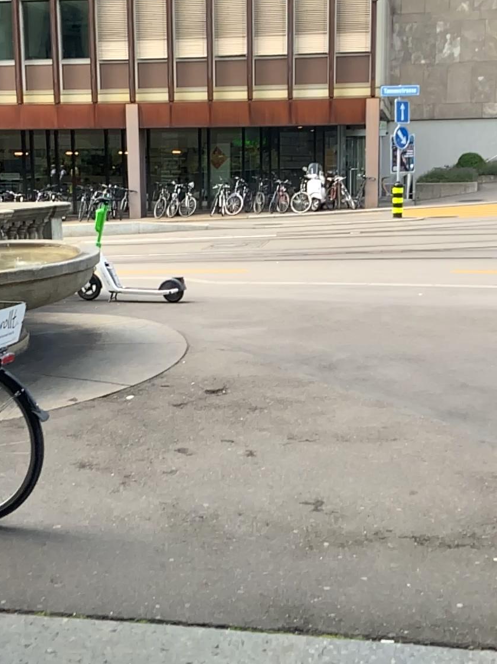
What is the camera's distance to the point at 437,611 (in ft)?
10.2

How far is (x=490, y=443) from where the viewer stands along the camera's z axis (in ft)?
15.9

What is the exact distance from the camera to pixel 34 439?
395 centimetres

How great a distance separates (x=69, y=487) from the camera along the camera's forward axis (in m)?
4.28

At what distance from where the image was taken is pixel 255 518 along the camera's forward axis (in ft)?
12.8

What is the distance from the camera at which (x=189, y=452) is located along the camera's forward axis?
4772 millimetres

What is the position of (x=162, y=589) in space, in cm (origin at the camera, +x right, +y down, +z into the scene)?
(-30, 89, 328)

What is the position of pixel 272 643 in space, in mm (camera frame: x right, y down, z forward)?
(76, 950, 2927)

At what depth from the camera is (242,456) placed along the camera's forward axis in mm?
4693

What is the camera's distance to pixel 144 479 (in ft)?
14.4

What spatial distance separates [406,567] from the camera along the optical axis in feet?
11.3
